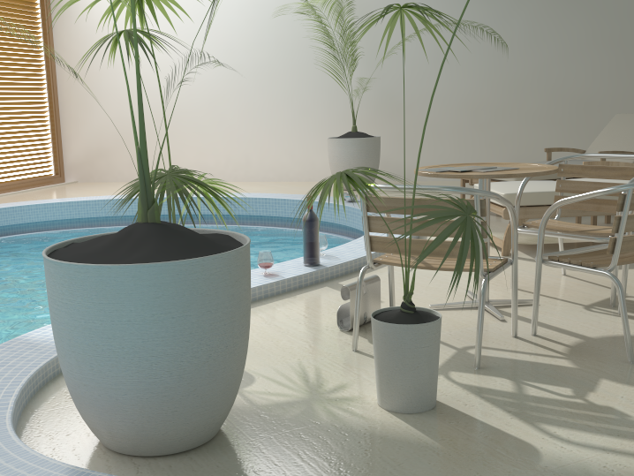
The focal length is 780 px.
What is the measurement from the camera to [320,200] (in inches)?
107

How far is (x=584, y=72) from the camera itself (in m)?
9.80

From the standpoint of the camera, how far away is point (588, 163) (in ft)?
20.1

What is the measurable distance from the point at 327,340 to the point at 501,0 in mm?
7516

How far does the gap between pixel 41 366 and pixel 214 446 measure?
3.16ft

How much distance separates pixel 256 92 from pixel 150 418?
9.04 meters

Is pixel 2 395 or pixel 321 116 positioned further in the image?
pixel 321 116

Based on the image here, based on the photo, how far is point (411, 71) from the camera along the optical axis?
1035 centimetres

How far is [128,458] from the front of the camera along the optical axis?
2413 millimetres

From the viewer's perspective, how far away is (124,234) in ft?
8.01

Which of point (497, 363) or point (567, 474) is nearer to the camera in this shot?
point (567, 474)

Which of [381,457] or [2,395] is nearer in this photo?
[381,457]

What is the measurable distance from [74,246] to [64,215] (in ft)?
21.6

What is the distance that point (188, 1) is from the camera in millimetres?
11008

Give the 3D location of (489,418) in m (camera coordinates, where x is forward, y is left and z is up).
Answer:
(2.69, -0.58, -0.61)

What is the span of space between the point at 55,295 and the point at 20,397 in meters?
0.70

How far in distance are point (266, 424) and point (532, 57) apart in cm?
831

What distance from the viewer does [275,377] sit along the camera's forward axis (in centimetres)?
312

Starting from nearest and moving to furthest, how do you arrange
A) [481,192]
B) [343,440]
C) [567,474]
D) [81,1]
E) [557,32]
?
[567,474] → [343,440] → [481,192] → [557,32] → [81,1]

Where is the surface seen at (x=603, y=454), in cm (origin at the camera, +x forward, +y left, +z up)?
(241, -86, -65)

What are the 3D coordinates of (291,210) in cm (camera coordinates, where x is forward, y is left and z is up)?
(840, 27, 29)

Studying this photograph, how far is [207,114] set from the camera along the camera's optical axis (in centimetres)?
1123

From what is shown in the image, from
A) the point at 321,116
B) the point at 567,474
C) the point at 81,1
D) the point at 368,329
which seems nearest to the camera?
the point at 567,474
